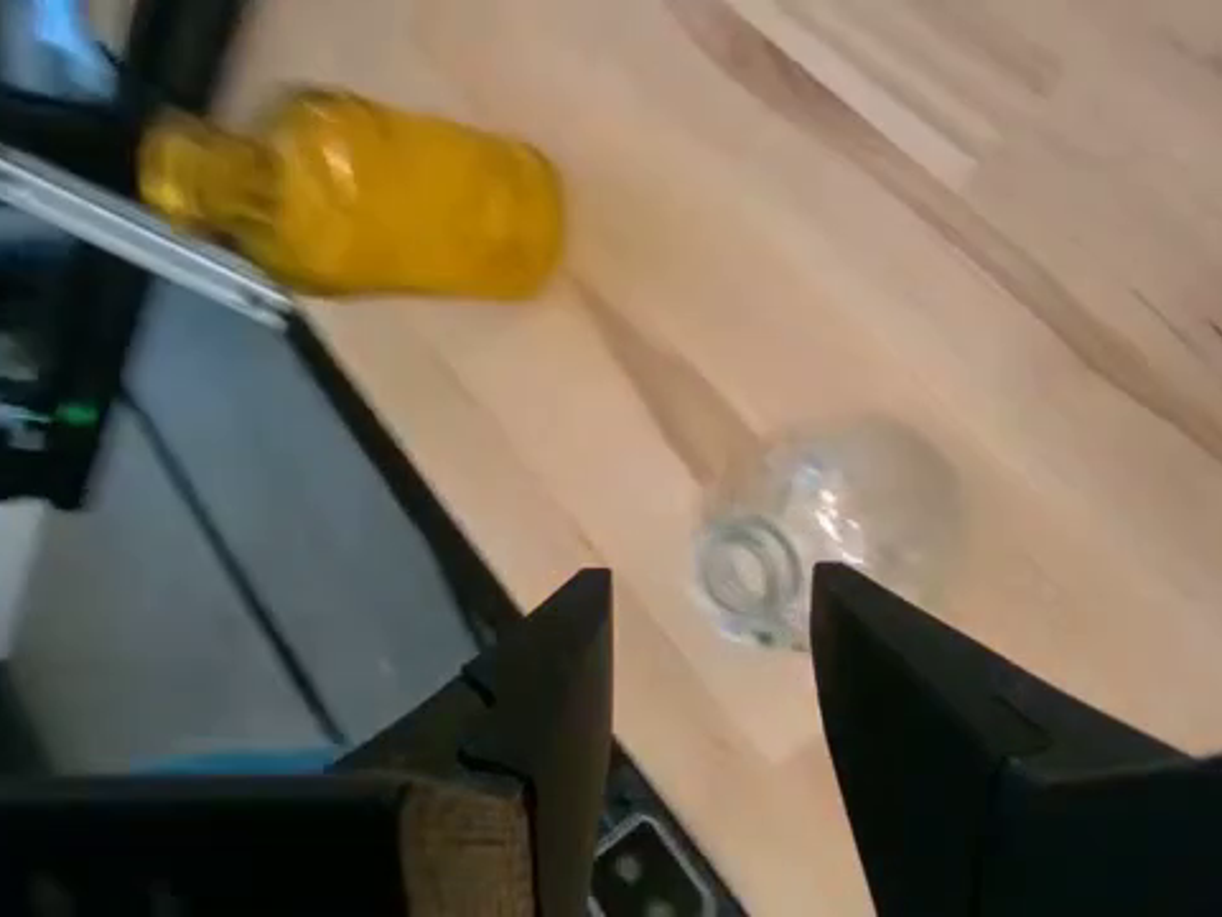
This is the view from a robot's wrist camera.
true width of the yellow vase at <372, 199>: 5.9 centimetres
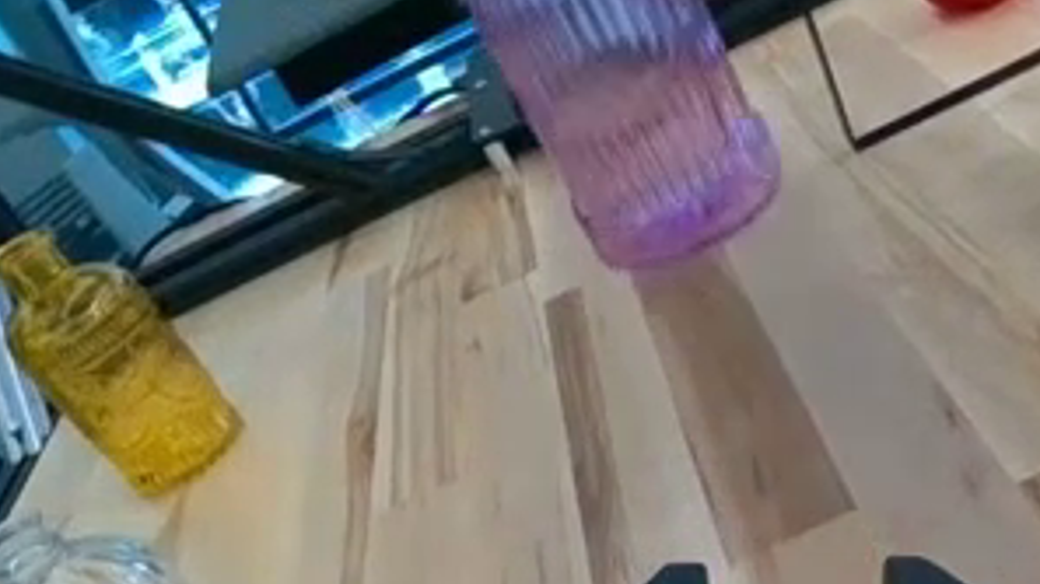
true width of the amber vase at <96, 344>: 6.3 centimetres
